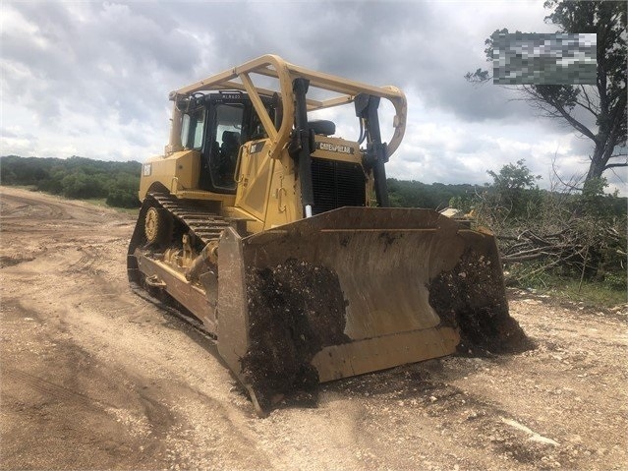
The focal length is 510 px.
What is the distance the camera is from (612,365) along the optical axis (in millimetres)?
4762

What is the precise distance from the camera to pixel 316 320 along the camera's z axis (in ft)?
13.6

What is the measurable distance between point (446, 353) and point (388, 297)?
736 mm

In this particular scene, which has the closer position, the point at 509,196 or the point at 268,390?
the point at 268,390

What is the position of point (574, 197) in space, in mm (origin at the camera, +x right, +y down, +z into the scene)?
(5321, -783, 10359)

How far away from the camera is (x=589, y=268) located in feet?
29.9

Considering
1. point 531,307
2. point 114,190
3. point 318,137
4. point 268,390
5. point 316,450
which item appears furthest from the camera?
point 114,190

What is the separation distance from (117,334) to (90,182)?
80.1 ft

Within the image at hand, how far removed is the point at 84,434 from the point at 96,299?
4.08m

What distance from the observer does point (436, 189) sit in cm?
3120

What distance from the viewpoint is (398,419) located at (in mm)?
3498

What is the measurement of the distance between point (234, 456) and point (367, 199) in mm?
3413

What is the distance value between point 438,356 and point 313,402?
1476 mm

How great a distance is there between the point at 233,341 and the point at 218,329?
277 mm

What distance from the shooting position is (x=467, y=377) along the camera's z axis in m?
4.26

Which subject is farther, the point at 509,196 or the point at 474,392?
the point at 509,196

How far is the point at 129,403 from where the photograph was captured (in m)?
3.65

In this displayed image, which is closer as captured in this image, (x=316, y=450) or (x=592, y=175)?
(x=316, y=450)

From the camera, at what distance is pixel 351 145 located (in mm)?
5668

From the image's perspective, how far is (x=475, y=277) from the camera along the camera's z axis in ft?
17.1

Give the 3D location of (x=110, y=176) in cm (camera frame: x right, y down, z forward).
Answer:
(-1293, -375, 3222)

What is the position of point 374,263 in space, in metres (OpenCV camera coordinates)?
(0.57, 0.26, 4.75)

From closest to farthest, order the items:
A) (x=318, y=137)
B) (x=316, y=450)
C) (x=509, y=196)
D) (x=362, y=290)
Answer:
(x=316, y=450) → (x=362, y=290) → (x=318, y=137) → (x=509, y=196)
